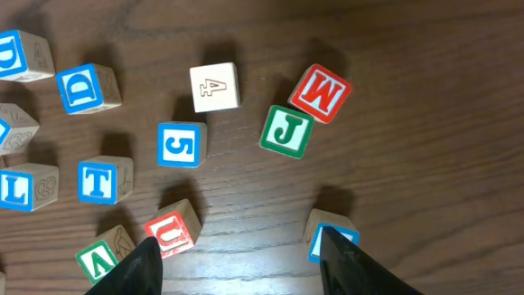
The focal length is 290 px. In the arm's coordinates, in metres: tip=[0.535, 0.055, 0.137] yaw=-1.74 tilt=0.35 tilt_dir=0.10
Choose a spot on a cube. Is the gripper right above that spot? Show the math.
Cube: at (16, 51)
Where the gripper would land: (249, 177)
Error right in the image ≈ -0.166 m
Error up in the image ≈ 0.093 m
Image right, in the arm's axes = (cos(yaw), sin(yaw)) = (cos(-1.74), sin(-1.74)) = (-0.168, -0.986)
Image up, in the arm's axes = (-sin(yaw), cos(yaw)) = (0.986, -0.168)
Move = error right · image right + error up · image up = -0.166 · (-0.168, -0.986) + 0.093 · (0.986, -0.168) = (0.120, 0.148) m
Target = tip + move = (0.535, 0.055) + (0.120, 0.148) = (0.655, 0.203) m
Length of the move = √(0.120² + 0.148²) = 0.191 m
Lined up (within 0.02 m)? 0.191 ≥ 0.02, so no
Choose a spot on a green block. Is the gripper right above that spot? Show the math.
Green block: at (287, 128)
Where the gripper would land: (249, 177)
Error right in the image ≈ 0.026 m
Error up in the image ≈ 0.040 m
Image right, in the arm's axes = (cos(yaw), sin(yaw)) = (cos(-1.74), sin(-1.74)) = (-0.168, -0.986)
Image up, in the arm's axes = (-sin(yaw), cos(yaw)) = (0.986, -0.168)
Move = error right · image right + error up · image up = 0.026 · (-0.168, -0.986) + 0.040 · (0.986, -0.168) = (0.035, -0.032) m
Target = tip + move = (0.535, 0.055) + (0.035, -0.032) = (0.570, 0.023) m
Length of the move = √(0.035² + (-0.032)²) = 0.047 m
Lined up (within 0.02 m)? 0.047 ≥ 0.02, so no
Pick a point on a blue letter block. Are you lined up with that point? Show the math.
Blue letter block: at (182, 149)
Where the gripper would land: (249, 177)
Error right in the image ≈ -0.047 m
Error up in the image ≈ 0.024 m
Image right, in the arm's axes = (cos(yaw), sin(yaw)) = (cos(-1.74), sin(-1.74)) = (-0.168, -0.986)
Image up, in the arm's axes = (-sin(yaw), cos(yaw)) = (0.986, -0.168)
Move = error right · image right + error up · image up = -0.047 · (-0.168, -0.986) + 0.024 · (0.986, -0.168) = (0.032, 0.042) m
Target = tip + move = (0.535, 0.055) + (0.032, 0.042) = (0.567, 0.097) m
Length of the move = √(0.032² + 0.042²) = 0.053 m
Lined up (within 0.02 m)? 0.053 ≥ 0.02, so no
